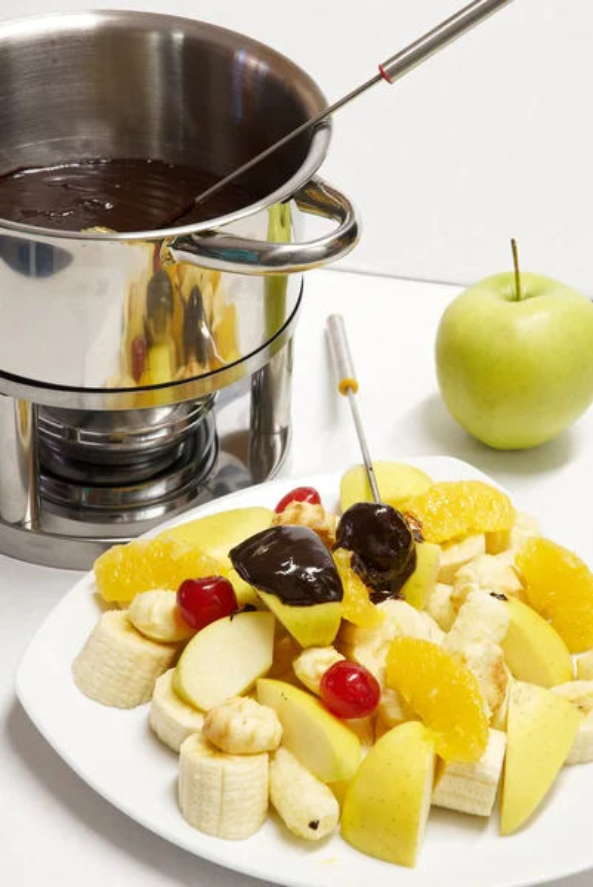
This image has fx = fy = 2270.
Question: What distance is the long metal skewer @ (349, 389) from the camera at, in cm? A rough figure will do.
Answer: About 104cm

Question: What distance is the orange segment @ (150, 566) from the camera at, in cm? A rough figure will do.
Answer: About 88cm

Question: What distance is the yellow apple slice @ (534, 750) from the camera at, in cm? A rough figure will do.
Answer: About 81cm

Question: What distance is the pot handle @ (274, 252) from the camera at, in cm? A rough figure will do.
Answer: About 84cm

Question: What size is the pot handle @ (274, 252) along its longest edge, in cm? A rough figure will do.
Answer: About 7cm

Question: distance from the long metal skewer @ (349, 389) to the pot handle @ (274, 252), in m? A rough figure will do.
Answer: About 0.20m

